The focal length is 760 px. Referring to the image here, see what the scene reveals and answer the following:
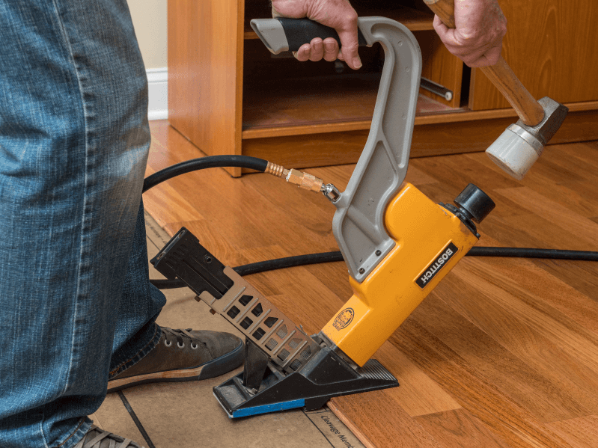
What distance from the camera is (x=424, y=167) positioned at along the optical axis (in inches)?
87.8

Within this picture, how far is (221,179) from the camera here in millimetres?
2102

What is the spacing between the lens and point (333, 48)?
3.19 feet

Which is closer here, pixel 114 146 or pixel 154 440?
pixel 114 146

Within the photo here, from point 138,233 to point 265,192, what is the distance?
914mm

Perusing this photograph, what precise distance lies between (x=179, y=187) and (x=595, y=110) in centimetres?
139

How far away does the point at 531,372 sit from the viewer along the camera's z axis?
1.26m

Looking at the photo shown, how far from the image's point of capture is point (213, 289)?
1046 mm

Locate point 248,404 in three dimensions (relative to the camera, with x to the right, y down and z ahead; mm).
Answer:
(-73, 263, 1095)

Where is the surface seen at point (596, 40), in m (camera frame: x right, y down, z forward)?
(0.91, -0.57, 2.38)

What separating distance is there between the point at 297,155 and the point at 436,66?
0.57 meters

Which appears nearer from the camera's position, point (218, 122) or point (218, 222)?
point (218, 222)

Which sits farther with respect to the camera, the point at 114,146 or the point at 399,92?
the point at 399,92

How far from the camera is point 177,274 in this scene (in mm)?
1025

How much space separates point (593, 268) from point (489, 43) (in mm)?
815

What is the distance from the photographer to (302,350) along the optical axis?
1125 millimetres

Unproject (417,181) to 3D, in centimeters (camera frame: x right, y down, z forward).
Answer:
(33, -12, 211)

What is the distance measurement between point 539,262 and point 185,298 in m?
0.77

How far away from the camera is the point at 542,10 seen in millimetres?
2270

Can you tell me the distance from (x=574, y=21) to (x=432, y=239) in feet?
4.96

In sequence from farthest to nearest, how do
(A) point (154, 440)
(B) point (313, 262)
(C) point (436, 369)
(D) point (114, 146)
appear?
(B) point (313, 262) > (C) point (436, 369) > (A) point (154, 440) > (D) point (114, 146)

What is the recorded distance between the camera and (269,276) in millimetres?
1549

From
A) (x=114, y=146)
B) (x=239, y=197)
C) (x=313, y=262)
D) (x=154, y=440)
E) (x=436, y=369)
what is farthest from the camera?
(x=239, y=197)
